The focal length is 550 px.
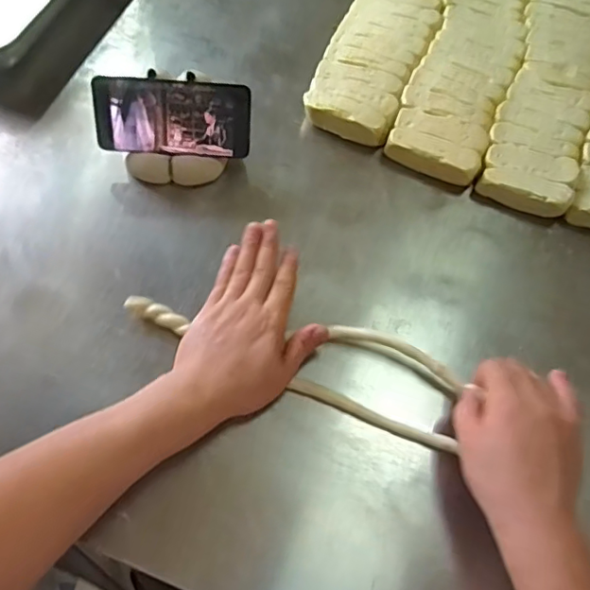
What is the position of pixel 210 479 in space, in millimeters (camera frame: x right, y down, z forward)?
(-73, 159, 469)

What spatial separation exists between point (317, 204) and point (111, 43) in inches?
14.43

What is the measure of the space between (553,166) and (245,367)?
40.5cm

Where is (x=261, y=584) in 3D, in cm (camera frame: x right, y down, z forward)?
(-2.7, 23.2, 43.7)

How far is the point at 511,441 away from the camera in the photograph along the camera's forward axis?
0.41m

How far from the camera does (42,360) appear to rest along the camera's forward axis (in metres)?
0.52

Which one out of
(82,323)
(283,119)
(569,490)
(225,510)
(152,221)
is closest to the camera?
(569,490)

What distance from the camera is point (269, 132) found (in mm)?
659

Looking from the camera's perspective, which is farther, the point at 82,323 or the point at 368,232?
the point at 368,232

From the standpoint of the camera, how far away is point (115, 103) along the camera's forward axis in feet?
1.89

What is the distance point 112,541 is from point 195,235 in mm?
306

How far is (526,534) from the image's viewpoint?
0.39 meters

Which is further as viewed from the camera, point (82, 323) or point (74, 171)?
point (74, 171)

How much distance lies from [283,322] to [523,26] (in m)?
0.51

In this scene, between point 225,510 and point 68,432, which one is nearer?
point 68,432

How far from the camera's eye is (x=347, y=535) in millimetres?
453

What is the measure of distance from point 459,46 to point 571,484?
51.2 cm

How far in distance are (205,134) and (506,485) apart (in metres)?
0.45

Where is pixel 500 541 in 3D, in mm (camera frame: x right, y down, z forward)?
(150, 180, 398)

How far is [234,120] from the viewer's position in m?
0.59

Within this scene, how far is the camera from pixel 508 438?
410 mm

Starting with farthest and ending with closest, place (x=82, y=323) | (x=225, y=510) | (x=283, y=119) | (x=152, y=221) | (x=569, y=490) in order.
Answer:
(x=283, y=119), (x=152, y=221), (x=82, y=323), (x=225, y=510), (x=569, y=490)

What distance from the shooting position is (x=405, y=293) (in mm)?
572
